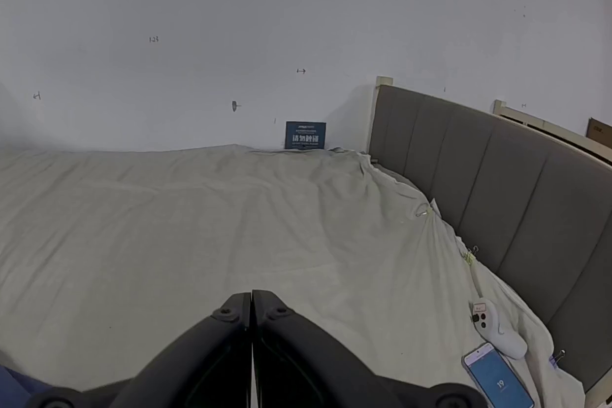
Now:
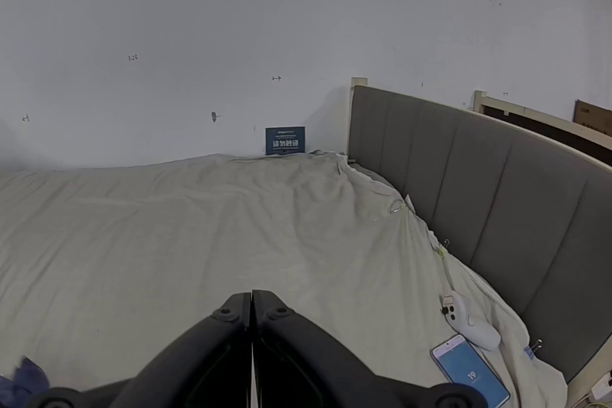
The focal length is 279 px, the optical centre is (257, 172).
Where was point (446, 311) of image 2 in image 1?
[476, 319]
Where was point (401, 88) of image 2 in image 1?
[423, 91]
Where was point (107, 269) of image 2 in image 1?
[120, 258]
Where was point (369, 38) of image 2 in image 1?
[396, 38]
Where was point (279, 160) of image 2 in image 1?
[299, 155]
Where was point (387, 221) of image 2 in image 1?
[414, 224]
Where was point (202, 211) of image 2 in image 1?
[222, 202]
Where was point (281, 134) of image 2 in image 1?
[302, 129]
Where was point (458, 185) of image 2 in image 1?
[489, 191]
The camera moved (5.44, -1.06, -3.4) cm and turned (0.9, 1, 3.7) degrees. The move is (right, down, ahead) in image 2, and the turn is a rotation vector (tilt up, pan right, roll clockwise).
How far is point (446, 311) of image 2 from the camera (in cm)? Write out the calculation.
In image 1: (476, 319)
Lens distortion: too large to triangulate
Estimated depth: about 36.6 cm
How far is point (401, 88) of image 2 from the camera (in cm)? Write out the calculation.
In image 1: (423, 91)
Lens distortion: too large to triangulate
Estimated depth: about 120.4 cm
